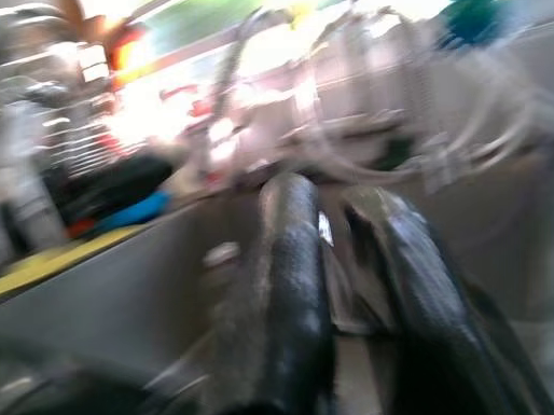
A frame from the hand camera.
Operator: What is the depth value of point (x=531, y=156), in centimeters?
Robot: 44.2 cm
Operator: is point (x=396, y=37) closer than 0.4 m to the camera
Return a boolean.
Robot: false
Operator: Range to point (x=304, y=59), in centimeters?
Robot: 61.3 cm
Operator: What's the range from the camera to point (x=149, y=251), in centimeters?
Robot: 66.0 cm
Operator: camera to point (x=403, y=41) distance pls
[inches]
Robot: 20.6 in
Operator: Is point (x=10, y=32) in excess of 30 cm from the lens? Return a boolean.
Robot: true
